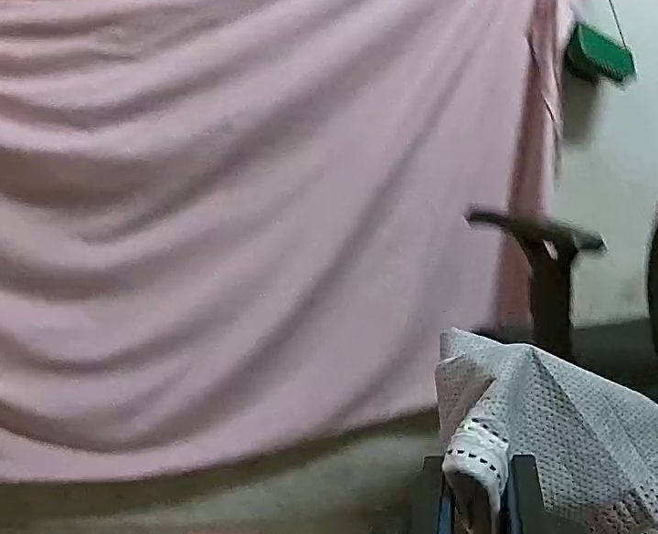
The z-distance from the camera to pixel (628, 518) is 4 inches.
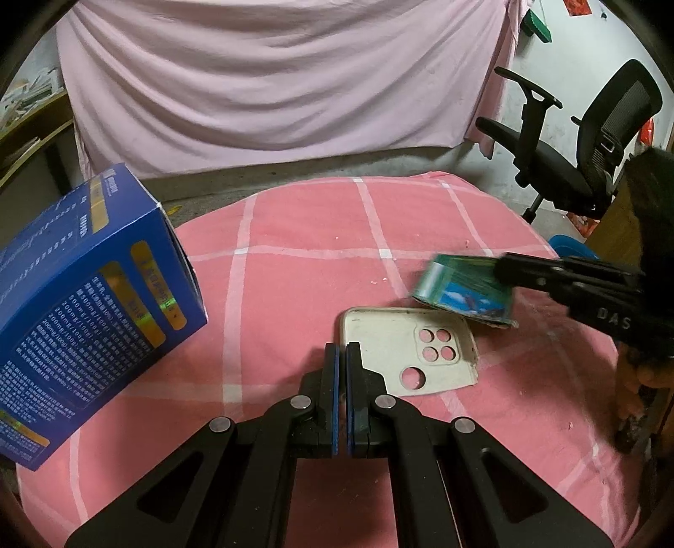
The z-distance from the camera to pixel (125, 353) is 3 inches.
